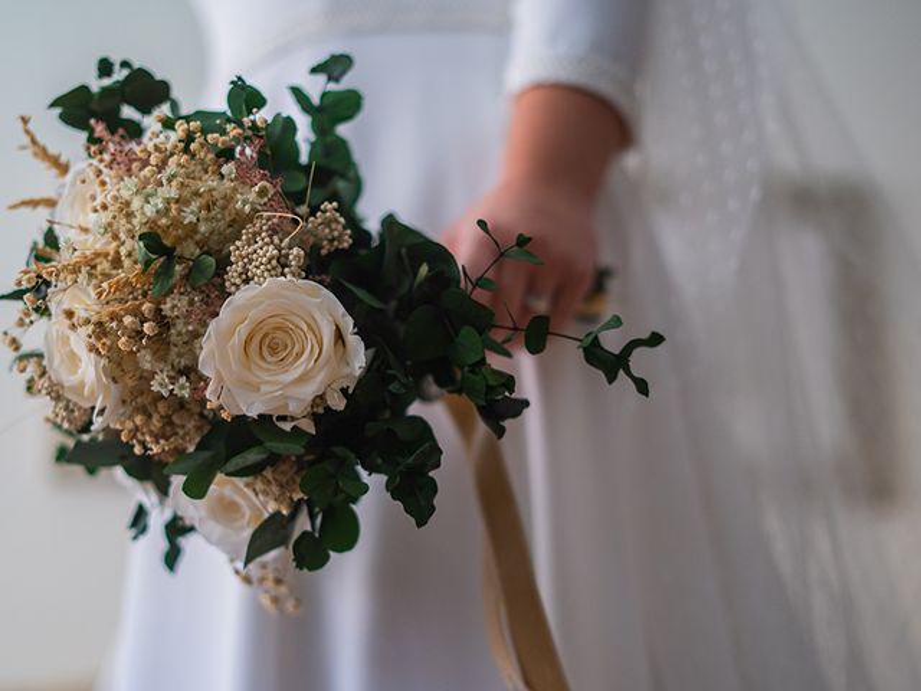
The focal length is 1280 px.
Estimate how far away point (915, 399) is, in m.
0.733
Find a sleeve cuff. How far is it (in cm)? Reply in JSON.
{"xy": [580, 78], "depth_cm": 69.4}
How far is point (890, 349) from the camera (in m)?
0.743
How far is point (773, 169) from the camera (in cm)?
77.1
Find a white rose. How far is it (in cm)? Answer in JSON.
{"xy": [281, 351], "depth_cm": 49.8}
